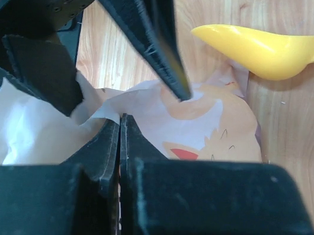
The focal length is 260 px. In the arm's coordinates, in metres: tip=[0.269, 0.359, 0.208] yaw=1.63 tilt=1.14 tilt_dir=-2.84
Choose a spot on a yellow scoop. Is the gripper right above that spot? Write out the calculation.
Yellow scoop: at (279, 54)
Going straight down, the gripper lands at: (191, 133)
Offset right in the image ≈ 0.101 m
Offset up in the image ≈ 0.068 m
Image right, in the arm's axes = (cos(yaw), sin(yaw)) = (cos(1.63), sin(1.63)) = (-0.059, 0.998)
Image up, in the arm's axes = (-sin(yaw), cos(yaw)) = (-0.998, -0.059)
Move = offset right * image right + offset up * image up = 0.101 * (-0.059, 0.998) + 0.068 * (-0.998, -0.059) = (-0.074, 0.097) m
Target = tip + move = (0.269, 0.359) + (-0.074, 0.097) = (0.195, 0.456) m
Distance to move = sqrt((-0.074)^2 + 0.097^2) = 0.122 m
Lined up (within 0.02 m)? 0.122 >= 0.02, so no
